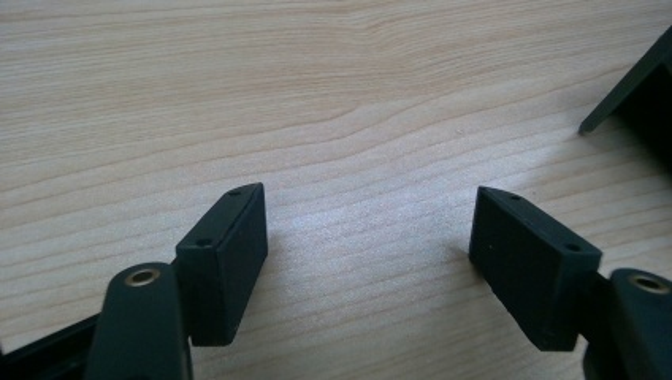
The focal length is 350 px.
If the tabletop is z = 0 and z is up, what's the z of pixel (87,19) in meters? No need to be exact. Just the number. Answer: 0.00
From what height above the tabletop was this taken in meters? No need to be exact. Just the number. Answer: 0.11
